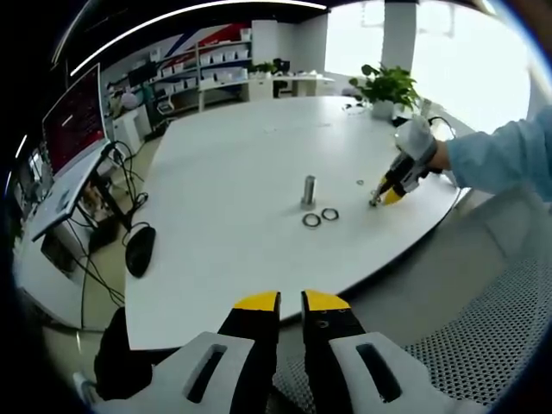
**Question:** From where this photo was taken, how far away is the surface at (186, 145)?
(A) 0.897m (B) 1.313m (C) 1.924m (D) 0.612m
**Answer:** (D) 0.612m

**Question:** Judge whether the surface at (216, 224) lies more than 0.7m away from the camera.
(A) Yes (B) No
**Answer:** (B) No

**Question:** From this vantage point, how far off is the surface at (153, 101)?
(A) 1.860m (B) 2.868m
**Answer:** (B) 2.868m

